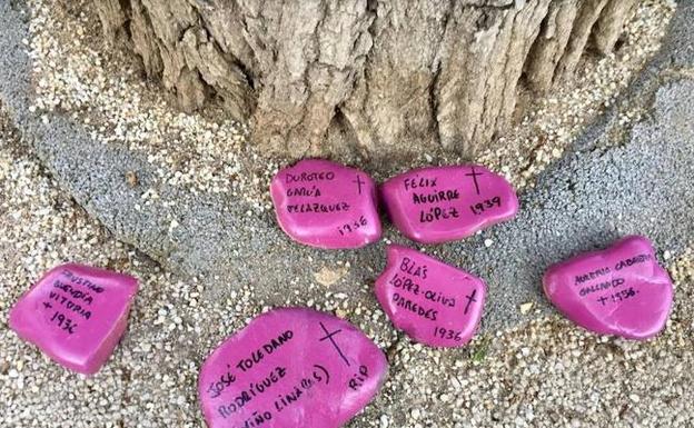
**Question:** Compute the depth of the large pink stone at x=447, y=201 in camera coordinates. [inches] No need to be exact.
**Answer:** 39

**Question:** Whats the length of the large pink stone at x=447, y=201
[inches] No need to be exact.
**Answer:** 4

